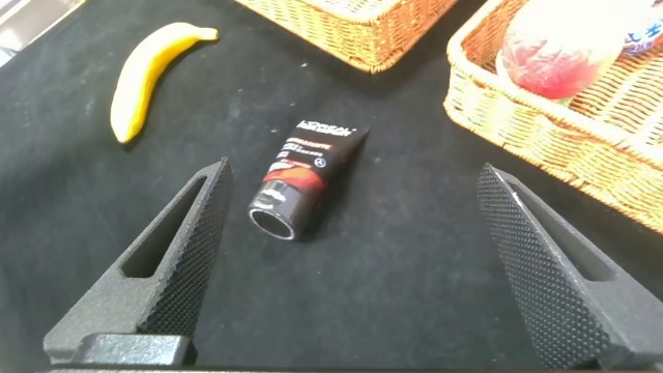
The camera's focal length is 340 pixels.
required jaw opening for the tube seen at (x=321, y=145) ... 52mm
deeper object, the banana seen at (x=178, y=35) vs the tube seen at (x=321, y=145) ... the banana
the tube seen at (x=321, y=145) tip-to-tip length ... 120mm
